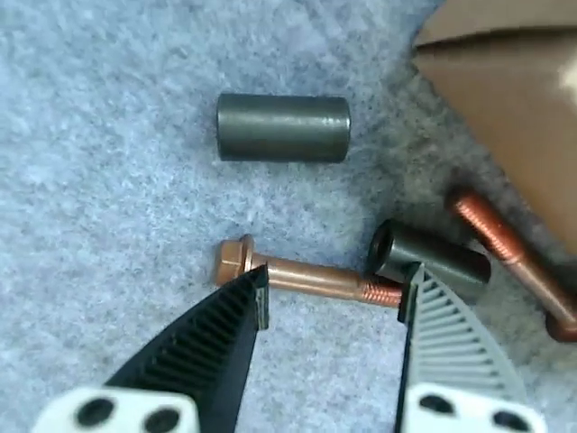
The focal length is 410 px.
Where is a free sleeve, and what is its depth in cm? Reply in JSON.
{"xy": [281, 129], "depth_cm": 10.2}
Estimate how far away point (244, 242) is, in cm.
12.4
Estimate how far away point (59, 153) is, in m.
0.113
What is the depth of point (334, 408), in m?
0.152
